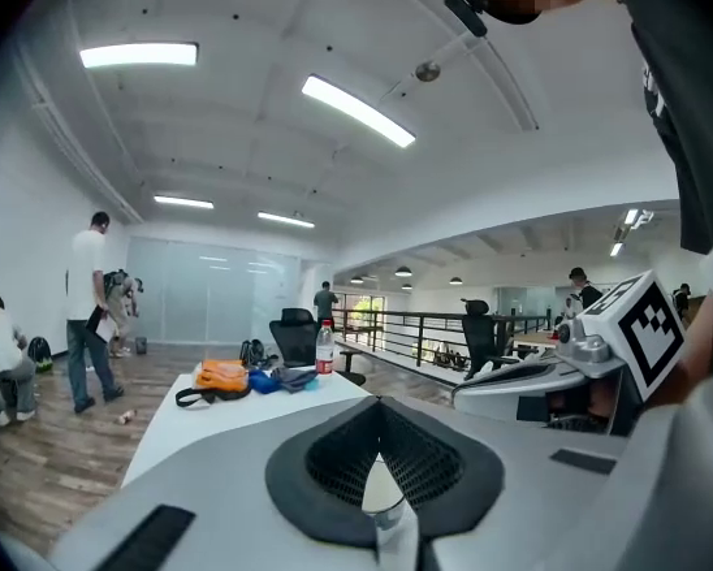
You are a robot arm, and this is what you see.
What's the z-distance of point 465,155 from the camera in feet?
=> 8.1
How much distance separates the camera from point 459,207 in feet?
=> 8.3
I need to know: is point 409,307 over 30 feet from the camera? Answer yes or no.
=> No
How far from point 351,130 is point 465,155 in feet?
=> 5.9
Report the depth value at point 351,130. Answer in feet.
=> 9.1
